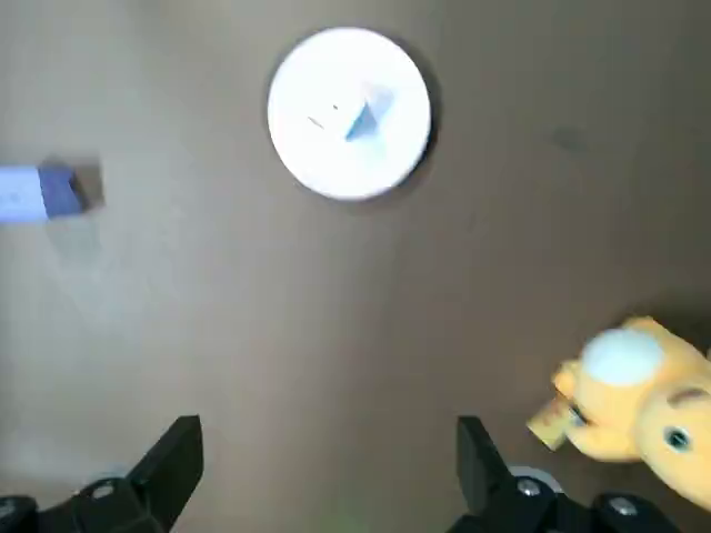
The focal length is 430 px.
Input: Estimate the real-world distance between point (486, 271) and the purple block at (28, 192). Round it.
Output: 22 inches.
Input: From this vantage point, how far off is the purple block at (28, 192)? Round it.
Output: 20 inches.
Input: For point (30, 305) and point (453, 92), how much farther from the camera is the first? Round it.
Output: 3 inches.
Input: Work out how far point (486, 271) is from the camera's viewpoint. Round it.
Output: 21 inches.
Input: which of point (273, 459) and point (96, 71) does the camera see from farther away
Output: Point (273, 459).
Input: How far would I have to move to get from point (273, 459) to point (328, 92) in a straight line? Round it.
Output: 19 inches.
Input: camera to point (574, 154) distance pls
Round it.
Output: 20 inches.
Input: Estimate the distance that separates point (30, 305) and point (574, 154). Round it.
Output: 29 inches.
